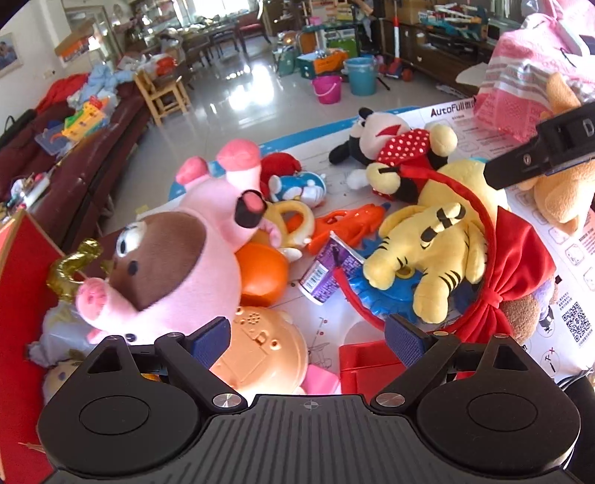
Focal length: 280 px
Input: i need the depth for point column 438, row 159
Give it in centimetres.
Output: 30.8
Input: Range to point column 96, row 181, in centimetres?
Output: 118.8
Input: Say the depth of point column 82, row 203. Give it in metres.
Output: 1.043
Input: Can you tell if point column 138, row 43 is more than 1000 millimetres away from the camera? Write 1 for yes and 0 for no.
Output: 1
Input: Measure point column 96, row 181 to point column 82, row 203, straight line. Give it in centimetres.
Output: 21.6
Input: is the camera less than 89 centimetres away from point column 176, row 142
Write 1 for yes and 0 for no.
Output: 0
